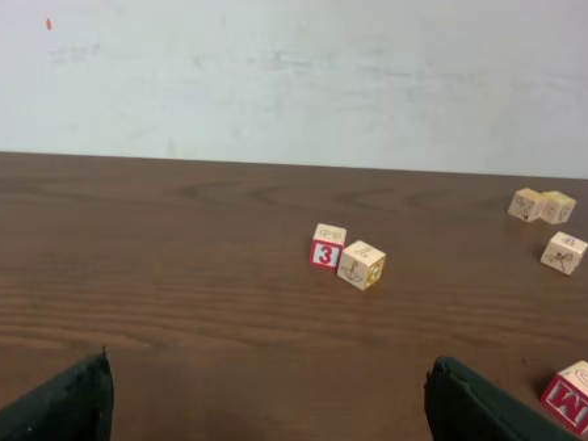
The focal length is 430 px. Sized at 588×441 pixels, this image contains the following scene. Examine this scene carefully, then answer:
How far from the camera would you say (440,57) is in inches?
22.81

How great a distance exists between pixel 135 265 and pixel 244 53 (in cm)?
31.0

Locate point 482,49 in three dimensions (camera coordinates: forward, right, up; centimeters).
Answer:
(58.2, 25.0, 22.8)

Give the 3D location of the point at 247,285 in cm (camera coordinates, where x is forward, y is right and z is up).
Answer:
(38.2, -4.2, -5.8)

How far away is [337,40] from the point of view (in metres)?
0.550

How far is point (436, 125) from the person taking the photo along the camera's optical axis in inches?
24.75

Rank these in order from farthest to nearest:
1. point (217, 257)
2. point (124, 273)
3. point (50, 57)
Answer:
point (50, 57)
point (217, 257)
point (124, 273)

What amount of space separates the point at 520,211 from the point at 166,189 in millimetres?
449

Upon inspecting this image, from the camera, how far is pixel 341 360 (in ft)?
1.051

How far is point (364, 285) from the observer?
392mm

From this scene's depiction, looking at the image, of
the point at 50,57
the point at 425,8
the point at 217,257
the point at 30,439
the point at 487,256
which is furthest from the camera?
the point at 425,8

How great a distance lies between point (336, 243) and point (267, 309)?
93mm

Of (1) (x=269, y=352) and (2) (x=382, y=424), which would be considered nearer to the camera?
(2) (x=382, y=424)

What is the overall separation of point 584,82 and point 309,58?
15.70 inches

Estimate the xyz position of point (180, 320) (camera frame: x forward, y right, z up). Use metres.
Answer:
(0.334, -0.091, -0.080)

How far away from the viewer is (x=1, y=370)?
273 mm

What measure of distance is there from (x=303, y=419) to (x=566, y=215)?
0.461 m

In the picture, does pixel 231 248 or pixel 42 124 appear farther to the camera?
pixel 42 124

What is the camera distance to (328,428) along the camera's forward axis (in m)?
0.269

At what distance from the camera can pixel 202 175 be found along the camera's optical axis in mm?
566

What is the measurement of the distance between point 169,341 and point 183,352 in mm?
15

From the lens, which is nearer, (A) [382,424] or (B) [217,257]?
(A) [382,424]

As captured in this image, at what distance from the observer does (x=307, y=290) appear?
1.268 ft
